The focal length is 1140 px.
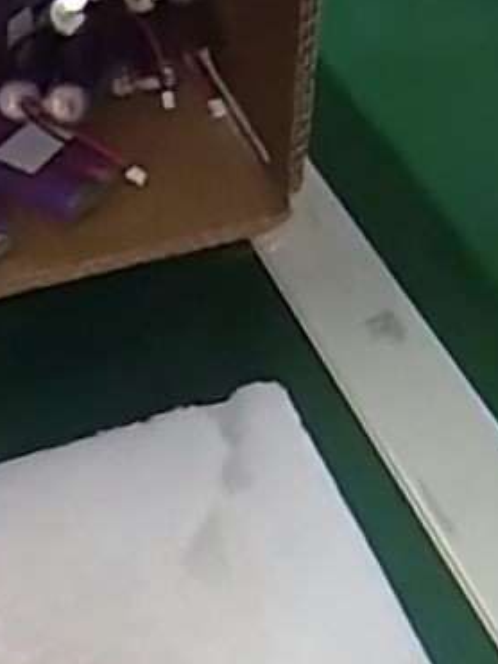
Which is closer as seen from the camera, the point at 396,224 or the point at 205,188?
the point at 205,188

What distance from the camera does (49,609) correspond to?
32.3cm

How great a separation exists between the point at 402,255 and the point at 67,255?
0.632ft

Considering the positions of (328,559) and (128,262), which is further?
(128,262)

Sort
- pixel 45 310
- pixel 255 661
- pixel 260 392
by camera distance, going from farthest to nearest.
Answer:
pixel 45 310 > pixel 260 392 > pixel 255 661

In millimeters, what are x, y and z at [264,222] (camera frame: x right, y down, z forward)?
(6, -42, 442)

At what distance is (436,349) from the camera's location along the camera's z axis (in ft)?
1.32

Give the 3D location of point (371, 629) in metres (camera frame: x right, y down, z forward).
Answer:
(0.033, 0.080, 0.326)

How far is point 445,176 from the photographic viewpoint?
0.53 metres

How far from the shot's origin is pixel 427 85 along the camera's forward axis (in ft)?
1.68

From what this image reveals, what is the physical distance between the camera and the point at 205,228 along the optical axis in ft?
1.43

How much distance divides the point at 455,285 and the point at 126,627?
0.968ft

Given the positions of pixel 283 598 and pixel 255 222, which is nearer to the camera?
pixel 283 598

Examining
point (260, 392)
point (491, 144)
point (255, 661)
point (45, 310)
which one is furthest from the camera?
point (491, 144)

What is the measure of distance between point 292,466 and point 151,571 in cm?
5.5

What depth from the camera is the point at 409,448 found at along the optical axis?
382 millimetres

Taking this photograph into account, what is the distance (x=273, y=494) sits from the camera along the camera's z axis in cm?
35.1

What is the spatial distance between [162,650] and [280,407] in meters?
0.09

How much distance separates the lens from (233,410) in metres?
0.37

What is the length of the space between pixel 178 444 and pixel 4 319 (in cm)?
9.5

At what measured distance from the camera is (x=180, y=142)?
446 millimetres

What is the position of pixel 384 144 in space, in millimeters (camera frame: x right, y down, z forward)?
(61, -85, 518)

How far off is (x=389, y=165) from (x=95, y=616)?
27.4 cm
